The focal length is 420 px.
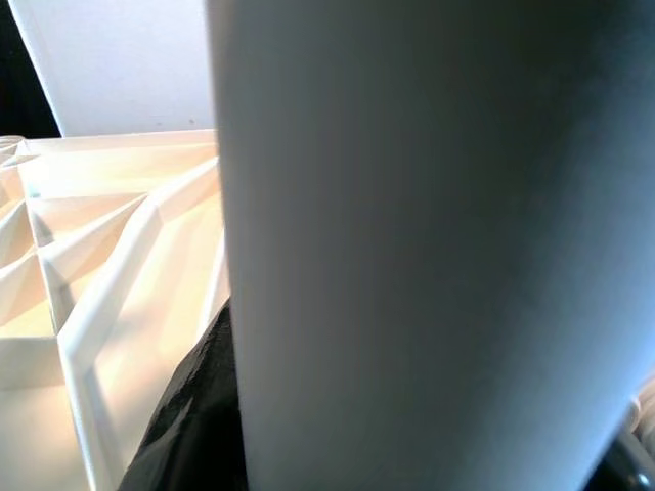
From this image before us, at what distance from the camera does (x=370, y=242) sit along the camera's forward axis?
0.156 feet

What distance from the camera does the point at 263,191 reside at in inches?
2.33

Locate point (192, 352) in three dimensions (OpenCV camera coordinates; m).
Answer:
(-0.022, 0.018, 0.067)

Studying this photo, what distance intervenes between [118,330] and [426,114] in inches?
7.55

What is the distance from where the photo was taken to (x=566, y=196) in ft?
0.142

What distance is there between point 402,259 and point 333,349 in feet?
0.049

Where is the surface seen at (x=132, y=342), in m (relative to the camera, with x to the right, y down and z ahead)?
(-0.088, 0.045, 0.186)

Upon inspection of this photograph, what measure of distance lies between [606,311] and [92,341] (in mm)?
197

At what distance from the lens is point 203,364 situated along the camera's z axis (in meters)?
0.064

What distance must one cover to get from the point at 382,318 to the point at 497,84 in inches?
1.11

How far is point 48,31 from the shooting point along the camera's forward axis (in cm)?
52.5

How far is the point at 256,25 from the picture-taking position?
0.071 m

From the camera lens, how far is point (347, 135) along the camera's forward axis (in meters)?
0.048

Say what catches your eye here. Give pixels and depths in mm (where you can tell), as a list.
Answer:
- leg [430, 246]: 46 mm
- tabletop [93, 266]

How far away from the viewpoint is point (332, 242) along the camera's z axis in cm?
4.9
